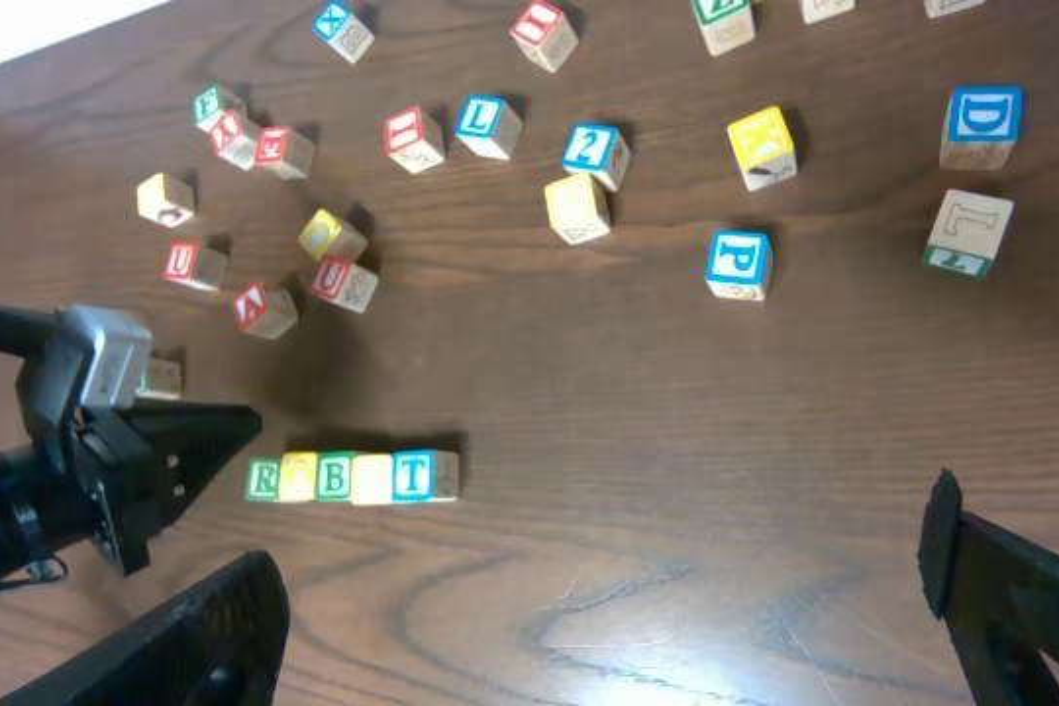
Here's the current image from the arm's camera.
Q: Quick one: is the red-lettered cube at (412, 134) under 20 millimetres wide? Return a boolean.
A: False
Q: Ranking the yellow block at (757, 134) and the red-lettered cube at (412, 134) by distance from the camera, which comes out farther?
A: The red-lettered cube.
